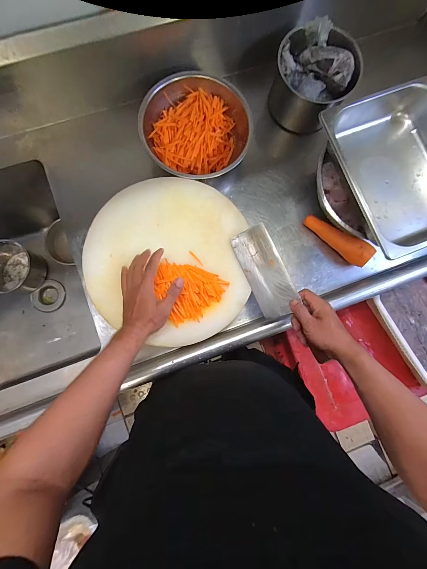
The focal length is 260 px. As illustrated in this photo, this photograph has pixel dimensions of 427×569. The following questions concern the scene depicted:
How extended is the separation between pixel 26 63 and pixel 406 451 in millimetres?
931

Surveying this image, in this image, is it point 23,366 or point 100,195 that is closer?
point 100,195

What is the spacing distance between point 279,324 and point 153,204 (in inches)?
15.23

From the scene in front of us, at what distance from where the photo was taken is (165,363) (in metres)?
0.582

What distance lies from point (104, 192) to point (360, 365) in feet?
2.334

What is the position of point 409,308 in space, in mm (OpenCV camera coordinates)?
(671, 82, 894)

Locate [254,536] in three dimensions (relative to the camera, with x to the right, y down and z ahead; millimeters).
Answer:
(50, 304, 315)

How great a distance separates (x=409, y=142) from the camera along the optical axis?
0.570m

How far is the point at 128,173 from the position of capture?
0.708m

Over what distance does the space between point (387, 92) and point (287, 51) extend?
233 millimetres

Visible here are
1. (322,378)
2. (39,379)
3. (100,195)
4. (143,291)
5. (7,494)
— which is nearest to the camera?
(7,494)

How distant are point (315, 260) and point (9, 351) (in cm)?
101.9

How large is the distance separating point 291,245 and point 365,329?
0.498m

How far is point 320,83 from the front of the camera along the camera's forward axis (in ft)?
1.795

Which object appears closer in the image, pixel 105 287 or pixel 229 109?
pixel 105 287

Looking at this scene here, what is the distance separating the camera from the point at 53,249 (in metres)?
0.894

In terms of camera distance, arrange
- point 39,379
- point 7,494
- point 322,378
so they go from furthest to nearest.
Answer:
point 322,378 → point 39,379 → point 7,494

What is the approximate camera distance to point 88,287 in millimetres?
527

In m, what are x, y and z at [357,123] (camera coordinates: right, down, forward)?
(0.294, -0.331, 0.535)

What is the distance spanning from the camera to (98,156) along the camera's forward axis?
672mm

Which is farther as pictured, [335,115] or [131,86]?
[131,86]

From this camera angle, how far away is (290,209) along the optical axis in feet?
2.177

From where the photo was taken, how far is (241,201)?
0.659 meters
